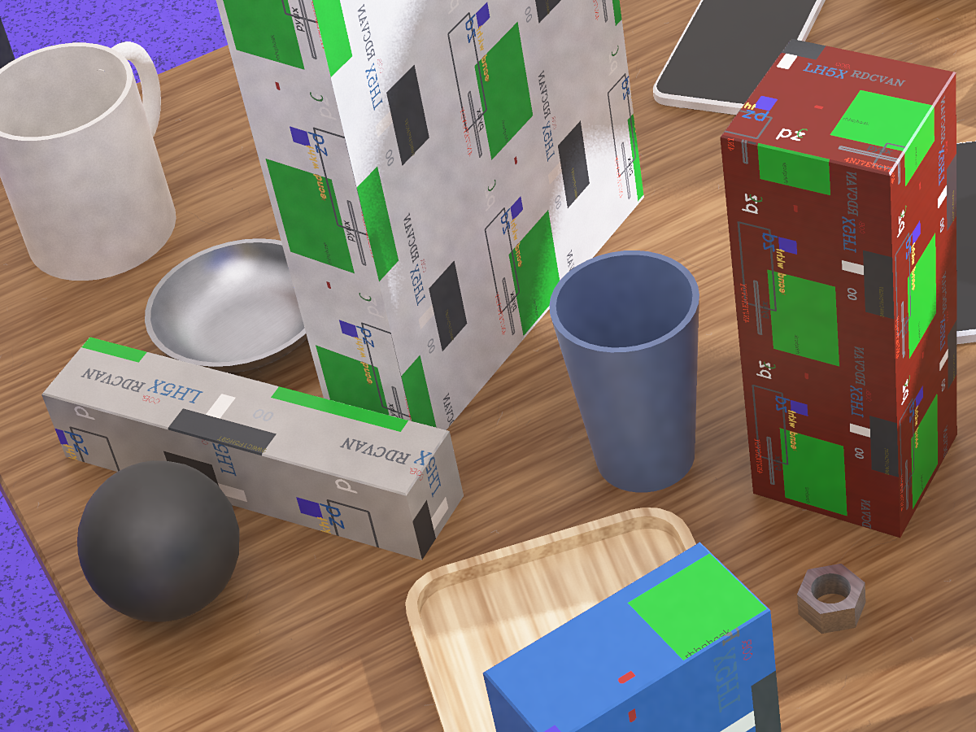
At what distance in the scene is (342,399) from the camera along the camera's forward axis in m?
1.097

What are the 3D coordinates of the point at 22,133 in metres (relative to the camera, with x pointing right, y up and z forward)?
(-0.252, 0.126, 1.237)

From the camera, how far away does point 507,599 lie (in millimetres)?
1019

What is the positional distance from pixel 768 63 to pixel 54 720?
3.618 ft

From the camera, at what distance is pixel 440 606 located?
3.353 feet

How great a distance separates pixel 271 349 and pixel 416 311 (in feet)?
0.448

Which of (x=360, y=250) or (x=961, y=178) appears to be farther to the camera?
(x=961, y=178)

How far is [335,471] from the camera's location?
1.033m

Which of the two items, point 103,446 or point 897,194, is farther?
point 103,446

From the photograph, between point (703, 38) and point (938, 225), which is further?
point (703, 38)

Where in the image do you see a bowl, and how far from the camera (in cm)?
[228, 307], 118.8 cm

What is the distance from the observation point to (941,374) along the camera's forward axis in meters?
1.006

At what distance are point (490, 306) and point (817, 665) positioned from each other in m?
0.248

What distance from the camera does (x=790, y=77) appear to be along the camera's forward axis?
3.033 feet

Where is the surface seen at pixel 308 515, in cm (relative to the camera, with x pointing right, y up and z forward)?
(-8.3, -6.9, 106.4)

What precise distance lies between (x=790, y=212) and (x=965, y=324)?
0.216 metres

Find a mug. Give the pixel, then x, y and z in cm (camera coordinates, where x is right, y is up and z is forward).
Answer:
(89, 171), at (-20.6, 10.0, 118.0)

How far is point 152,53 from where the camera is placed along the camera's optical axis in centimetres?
283.3

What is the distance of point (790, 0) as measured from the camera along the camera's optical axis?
1305 millimetres
